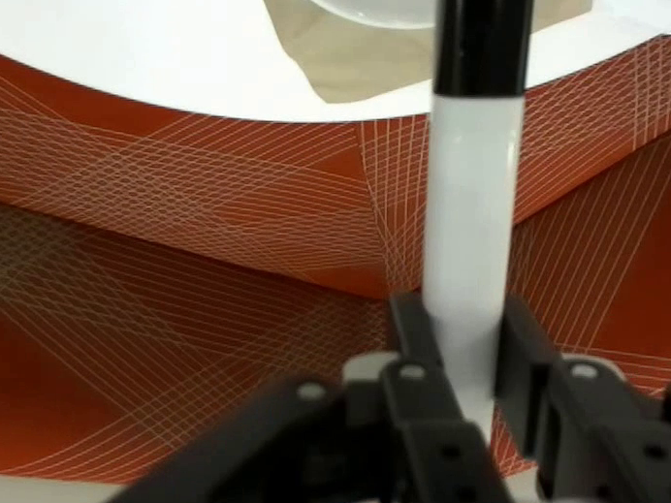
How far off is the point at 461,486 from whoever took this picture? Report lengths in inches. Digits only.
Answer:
3.5
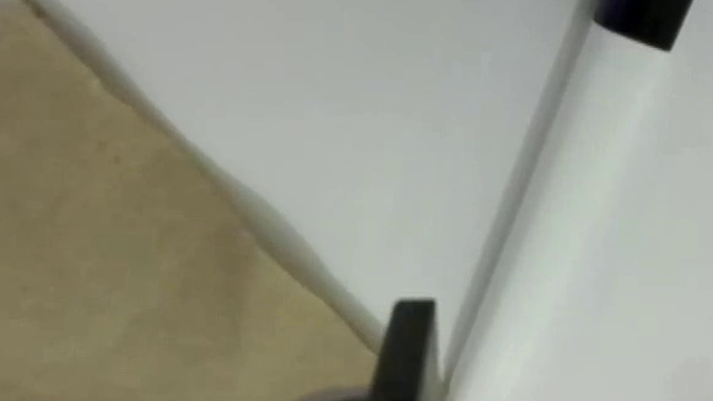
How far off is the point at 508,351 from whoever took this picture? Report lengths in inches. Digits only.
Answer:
8.5
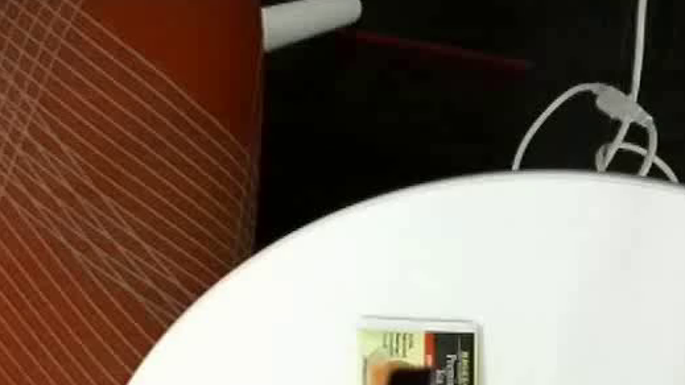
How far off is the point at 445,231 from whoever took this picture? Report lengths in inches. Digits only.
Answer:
19.3
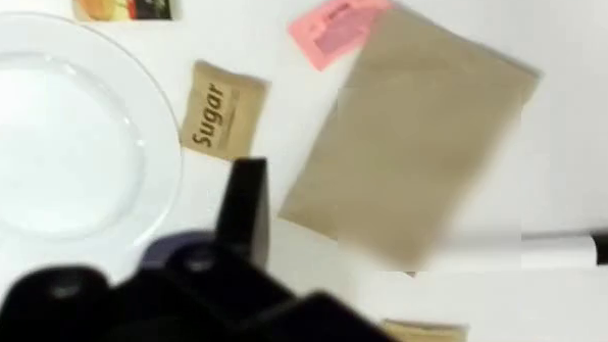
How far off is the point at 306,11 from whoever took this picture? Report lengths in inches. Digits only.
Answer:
17.7
